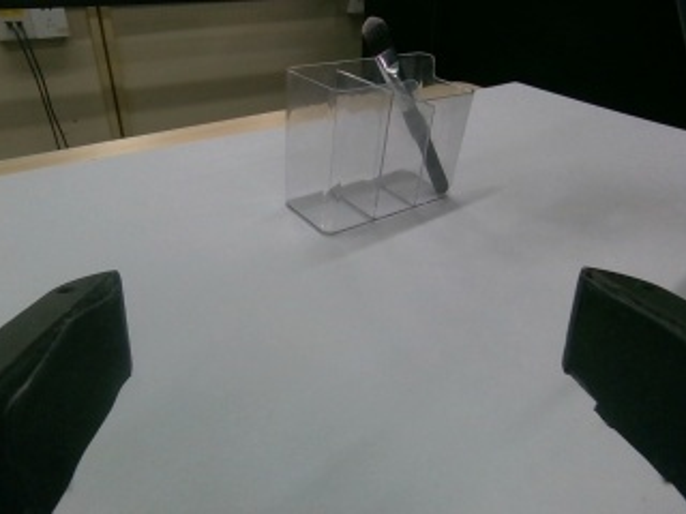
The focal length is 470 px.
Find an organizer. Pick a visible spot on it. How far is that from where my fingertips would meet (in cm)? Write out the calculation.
Where the fingertips would meet: at (340, 288), depth: about 11.4 cm
Organizer: at (354, 165), depth: about 30.2 cm
Forward = object depth - fingertip depth = 30.2 - 11.4 = 18.8 cm
Right of the fingertips: about 2.5 cm
Down from the fingertips: about -6.7 cm
Straight-line distance = sqrt(forward^2 + right^2 + down^2) = sqrt(18.8^2 + 2.5^2 + (-6.7)^2) = 20.1 cm
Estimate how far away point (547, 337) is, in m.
0.250
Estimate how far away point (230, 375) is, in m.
0.221
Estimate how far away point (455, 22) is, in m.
1.215
